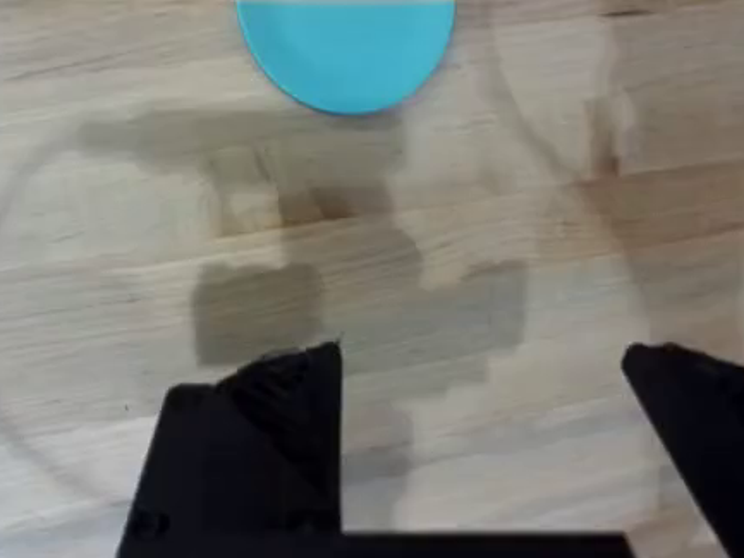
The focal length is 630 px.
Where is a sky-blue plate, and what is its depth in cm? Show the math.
Location: (346, 47)
Endpoints: (251, 56), (442, 56)
Apparent span = 442 - 251 = 191 px
Physical span ~ 10.1 cm
Distance from the camera = focal length * physical span / apparent span = 630 * 10.1 / 191 = 33.3 cm
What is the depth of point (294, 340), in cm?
35.6
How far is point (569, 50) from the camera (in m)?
0.35
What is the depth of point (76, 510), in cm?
35.0
